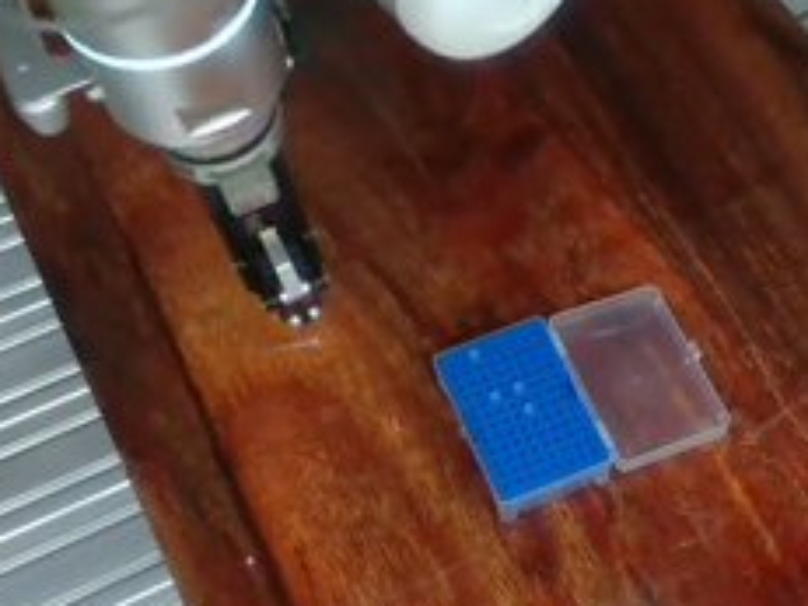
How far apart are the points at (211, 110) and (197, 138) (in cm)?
2.3
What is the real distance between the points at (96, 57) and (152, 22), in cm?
5.5
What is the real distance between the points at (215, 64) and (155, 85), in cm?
3.0
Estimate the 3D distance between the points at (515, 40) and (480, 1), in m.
0.04
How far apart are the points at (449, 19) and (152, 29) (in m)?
0.15
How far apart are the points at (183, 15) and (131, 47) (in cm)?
3.1
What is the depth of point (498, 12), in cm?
70.4
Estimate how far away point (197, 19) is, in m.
0.74
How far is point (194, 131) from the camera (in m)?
0.81
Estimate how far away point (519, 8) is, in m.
0.71
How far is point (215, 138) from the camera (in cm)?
82.0
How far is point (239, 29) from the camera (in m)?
0.79
